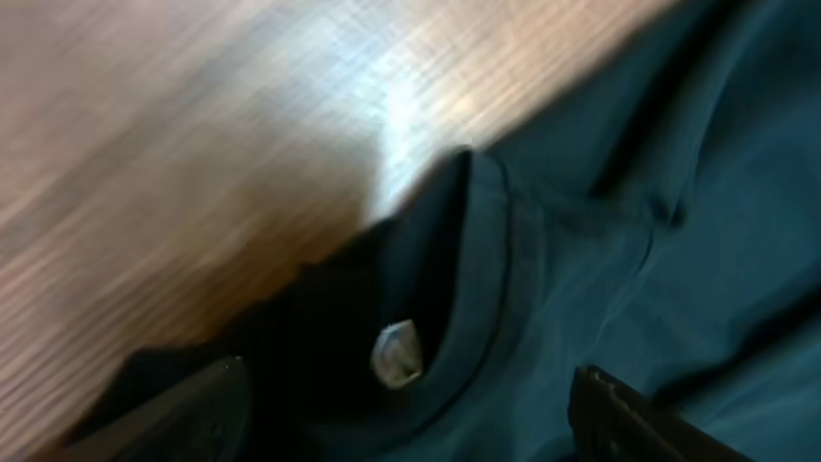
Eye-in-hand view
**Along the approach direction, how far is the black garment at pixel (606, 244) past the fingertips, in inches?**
3.0 inches

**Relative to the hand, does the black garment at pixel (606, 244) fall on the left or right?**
Right

